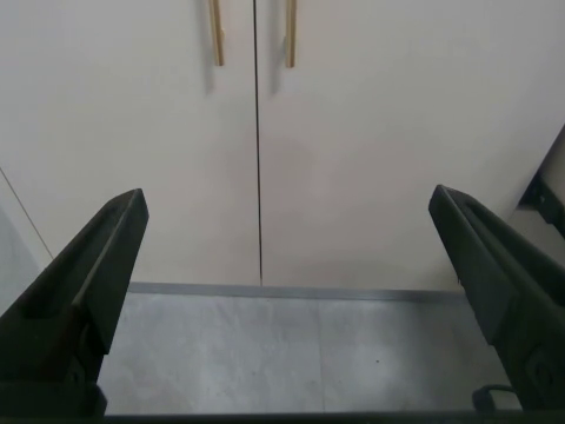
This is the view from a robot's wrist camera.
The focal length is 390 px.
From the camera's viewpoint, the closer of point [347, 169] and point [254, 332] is point [347, 169].
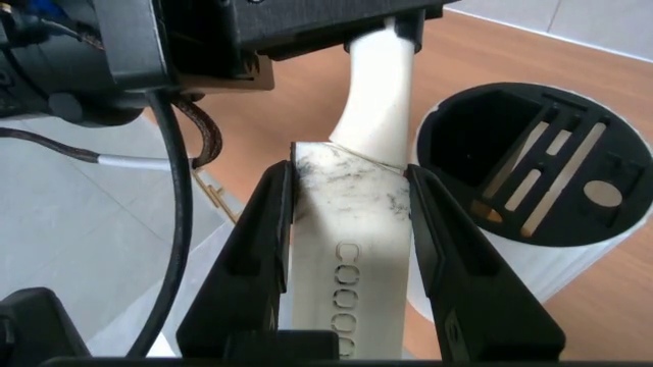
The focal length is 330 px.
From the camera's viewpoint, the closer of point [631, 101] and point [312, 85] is point [631, 101].
